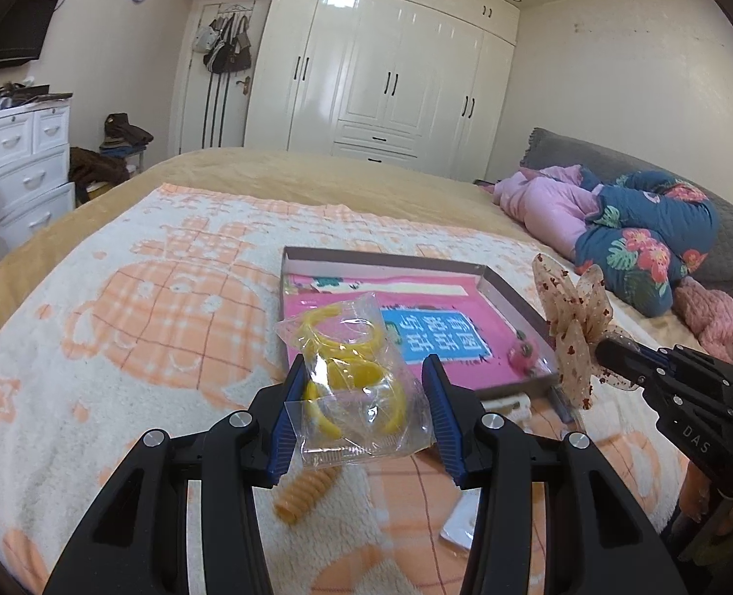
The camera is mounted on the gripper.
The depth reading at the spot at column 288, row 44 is 181 centimeters.
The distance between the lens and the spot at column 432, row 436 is 10 centimeters.
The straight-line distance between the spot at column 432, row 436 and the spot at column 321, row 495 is 10 centimeters.
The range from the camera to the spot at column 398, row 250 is 50 centimeters.
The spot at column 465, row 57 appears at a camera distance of 207 centimeters.
